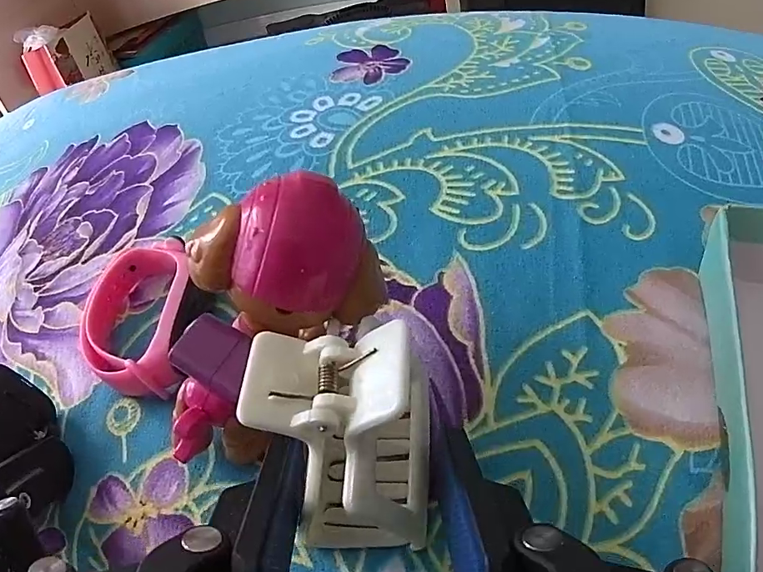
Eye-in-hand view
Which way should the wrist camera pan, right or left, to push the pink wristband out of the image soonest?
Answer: right
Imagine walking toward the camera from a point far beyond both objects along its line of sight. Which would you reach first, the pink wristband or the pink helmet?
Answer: the pink wristband
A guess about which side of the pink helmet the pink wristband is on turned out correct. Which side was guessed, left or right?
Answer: left
